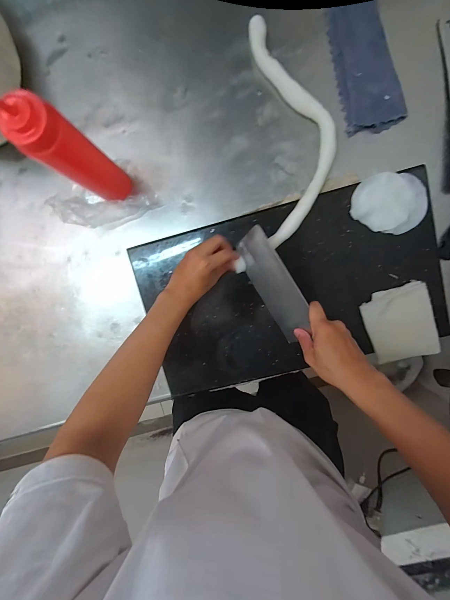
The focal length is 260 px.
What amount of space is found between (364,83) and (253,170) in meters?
0.235

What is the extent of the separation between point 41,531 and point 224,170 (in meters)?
0.545

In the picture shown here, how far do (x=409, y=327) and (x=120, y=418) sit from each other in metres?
0.504

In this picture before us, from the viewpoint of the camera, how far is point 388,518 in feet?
2.093

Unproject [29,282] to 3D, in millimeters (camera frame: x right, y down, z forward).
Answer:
(-401, -37, 534)

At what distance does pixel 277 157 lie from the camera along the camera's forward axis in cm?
48.8

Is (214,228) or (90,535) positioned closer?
(90,535)

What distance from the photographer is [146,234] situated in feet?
1.702

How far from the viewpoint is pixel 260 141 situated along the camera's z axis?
1.609ft

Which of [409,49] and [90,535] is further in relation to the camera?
[409,49]

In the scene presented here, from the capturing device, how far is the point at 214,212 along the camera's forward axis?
1.659 feet

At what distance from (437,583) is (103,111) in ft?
3.963

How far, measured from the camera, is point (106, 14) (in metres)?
0.483

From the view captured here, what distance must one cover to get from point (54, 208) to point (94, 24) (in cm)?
36.0

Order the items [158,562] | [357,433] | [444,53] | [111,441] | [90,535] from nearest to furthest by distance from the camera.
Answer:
[158,562] → [90,535] → [111,441] → [444,53] → [357,433]

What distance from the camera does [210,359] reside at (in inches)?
20.43

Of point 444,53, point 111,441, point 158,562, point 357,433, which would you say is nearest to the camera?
point 158,562

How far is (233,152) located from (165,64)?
206mm

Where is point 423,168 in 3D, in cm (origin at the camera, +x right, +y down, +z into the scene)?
(35.0, -23.2, 45.8)

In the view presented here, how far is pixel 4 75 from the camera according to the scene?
0.455 m

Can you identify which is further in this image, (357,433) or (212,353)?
(357,433)

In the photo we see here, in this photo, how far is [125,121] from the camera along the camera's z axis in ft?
1.651

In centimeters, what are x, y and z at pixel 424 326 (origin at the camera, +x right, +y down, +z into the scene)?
(36.2, 4.8, 47.3)
